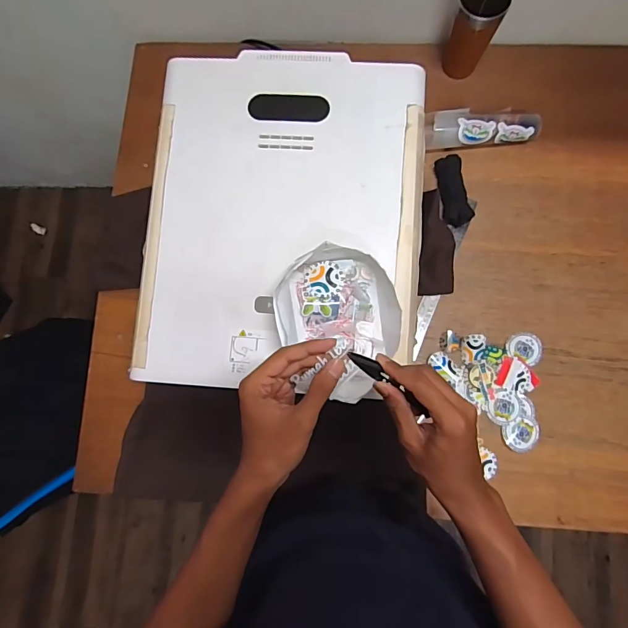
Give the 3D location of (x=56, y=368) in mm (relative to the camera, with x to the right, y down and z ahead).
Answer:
(-889, 187, 1364)

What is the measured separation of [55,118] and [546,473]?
1995 millimetres

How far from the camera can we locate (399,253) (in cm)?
56.2

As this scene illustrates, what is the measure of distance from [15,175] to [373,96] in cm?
176.8

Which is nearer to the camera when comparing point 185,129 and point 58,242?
point 185,129

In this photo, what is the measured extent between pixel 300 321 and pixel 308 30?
69.5 cm

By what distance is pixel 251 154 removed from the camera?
0.596m

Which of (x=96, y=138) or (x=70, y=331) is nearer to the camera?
(x=70, y=331)

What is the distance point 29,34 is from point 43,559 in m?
1.887

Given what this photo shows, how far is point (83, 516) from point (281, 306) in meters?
1.431

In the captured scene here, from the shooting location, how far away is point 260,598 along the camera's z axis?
1.159ft

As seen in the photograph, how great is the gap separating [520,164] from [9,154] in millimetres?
1895

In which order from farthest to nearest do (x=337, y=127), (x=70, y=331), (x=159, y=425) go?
(x=70, y=331) > (x=159, y=425) > (x=337, y=127)

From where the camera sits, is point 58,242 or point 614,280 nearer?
point 614,280

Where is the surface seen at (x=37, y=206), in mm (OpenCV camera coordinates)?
(-1156, -451, 1652)

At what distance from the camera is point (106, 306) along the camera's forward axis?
29.51 inches

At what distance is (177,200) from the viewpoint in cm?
59.1

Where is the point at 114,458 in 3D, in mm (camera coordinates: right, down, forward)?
(-375, 272, 742)

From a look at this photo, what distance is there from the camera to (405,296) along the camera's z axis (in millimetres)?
561

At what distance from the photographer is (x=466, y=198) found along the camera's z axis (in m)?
0.722

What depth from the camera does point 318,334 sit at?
54.5cm

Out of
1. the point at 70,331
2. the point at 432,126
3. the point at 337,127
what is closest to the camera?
the point at 337,127

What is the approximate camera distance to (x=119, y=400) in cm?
74.9
